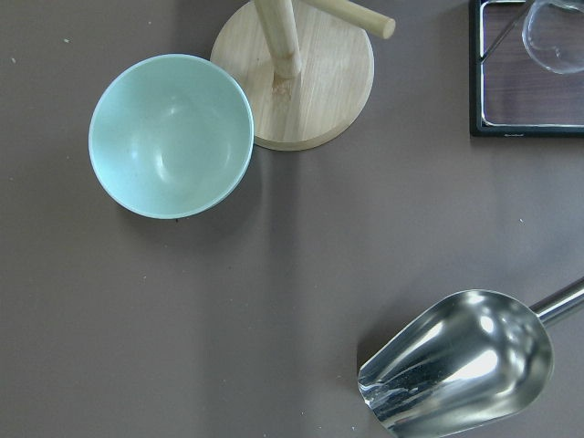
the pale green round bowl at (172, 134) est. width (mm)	134
